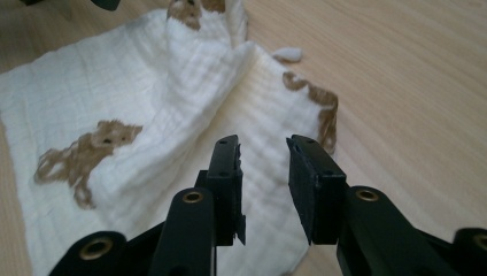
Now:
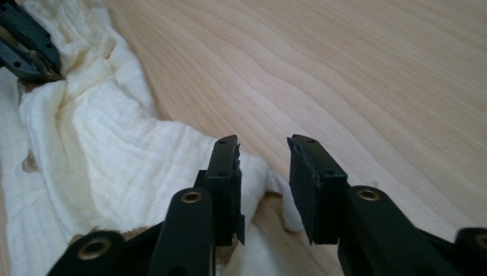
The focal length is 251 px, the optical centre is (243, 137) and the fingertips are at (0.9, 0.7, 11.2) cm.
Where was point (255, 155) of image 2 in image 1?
[261, 163]
